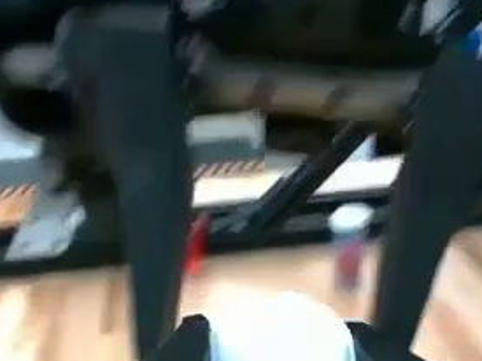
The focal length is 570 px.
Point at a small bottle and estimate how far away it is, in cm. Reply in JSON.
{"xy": [349, 221], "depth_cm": 43.6}
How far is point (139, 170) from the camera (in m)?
0.129
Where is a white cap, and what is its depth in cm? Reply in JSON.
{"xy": [283, 342], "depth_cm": 9.6}
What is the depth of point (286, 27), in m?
0.142
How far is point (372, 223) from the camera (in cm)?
52.0
